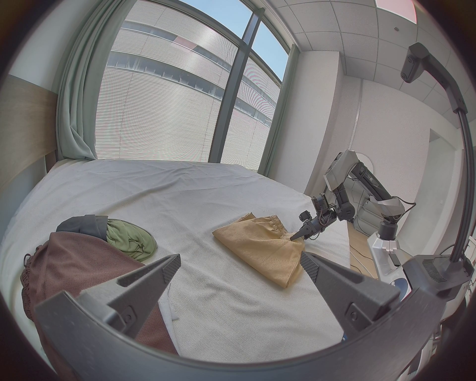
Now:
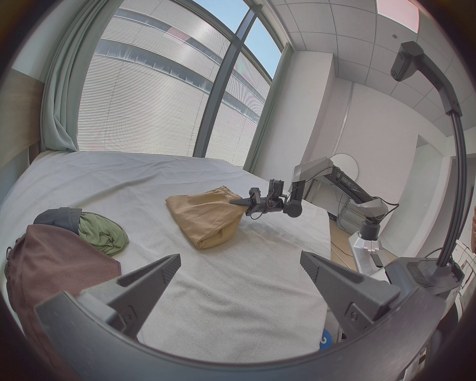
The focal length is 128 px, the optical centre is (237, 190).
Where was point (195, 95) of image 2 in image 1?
[206, 102]
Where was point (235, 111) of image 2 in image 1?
[246, 115]
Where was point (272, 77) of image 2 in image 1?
[281, 79]
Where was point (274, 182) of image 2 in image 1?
moved
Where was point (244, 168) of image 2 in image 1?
[258, 171]
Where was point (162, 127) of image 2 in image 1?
[177, 135]
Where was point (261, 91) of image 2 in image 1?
[271, 95]
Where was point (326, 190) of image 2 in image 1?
hidden
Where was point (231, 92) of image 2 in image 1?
[242, 97]
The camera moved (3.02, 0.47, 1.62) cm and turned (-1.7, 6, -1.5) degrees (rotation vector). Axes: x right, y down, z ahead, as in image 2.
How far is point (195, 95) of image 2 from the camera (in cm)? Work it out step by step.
In image 1: (206, 102)
Lens distortion: too large to triangulate
Depth ≈ 117.8 cm
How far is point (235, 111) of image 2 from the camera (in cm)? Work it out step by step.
In image 1: (246, 115)
Lens distortion: too large to triangulate
Depth ≈ 162.6 cm
